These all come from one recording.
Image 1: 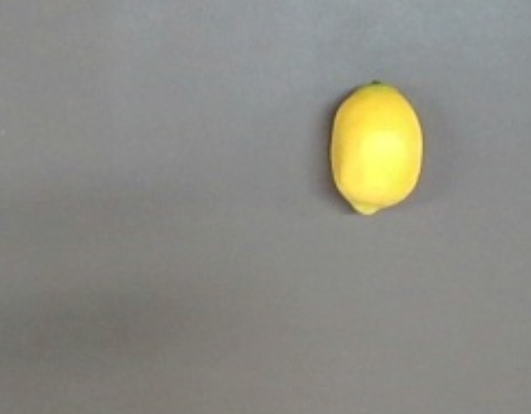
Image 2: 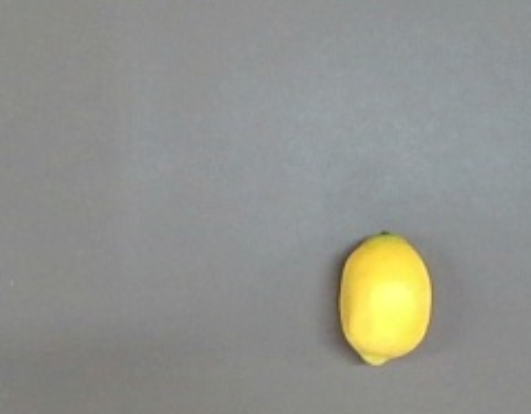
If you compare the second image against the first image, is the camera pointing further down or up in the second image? up
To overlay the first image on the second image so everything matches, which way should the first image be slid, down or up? down
